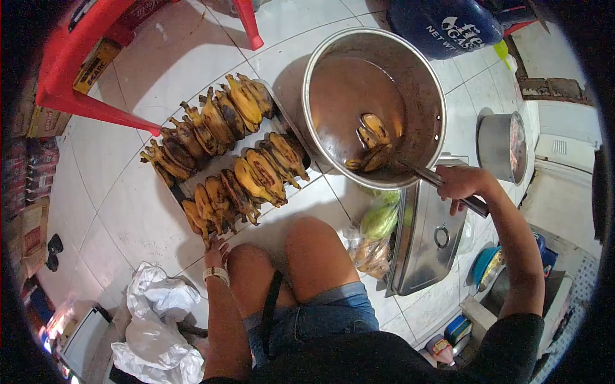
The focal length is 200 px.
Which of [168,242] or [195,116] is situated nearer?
[195,116]

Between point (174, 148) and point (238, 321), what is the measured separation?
15.16 inches

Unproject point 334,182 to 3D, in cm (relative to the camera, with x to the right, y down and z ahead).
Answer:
(7.9, -3.7, 56.0)

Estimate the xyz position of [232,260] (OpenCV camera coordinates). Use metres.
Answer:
(-0.196, 0.173, 0.474)

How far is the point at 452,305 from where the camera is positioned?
87.3 cm

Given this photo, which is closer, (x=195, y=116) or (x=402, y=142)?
(x=195, y=116)

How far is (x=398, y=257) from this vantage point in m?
0.569

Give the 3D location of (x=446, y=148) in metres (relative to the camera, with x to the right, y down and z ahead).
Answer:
(0.535, -0.177, 0.606)

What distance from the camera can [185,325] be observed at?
2.006ft

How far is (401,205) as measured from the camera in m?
0.524

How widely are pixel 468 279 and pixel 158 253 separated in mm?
1584

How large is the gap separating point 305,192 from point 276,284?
0.865 ft

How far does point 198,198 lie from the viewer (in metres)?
0.405

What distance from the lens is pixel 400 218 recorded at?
1.753 feet

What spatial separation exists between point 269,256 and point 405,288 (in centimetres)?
48.1

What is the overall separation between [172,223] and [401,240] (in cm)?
72.1

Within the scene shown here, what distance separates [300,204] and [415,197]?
0.326 meters

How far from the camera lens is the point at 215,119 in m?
0.361

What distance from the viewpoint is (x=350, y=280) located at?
409mm

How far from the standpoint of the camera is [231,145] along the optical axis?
1.419ft
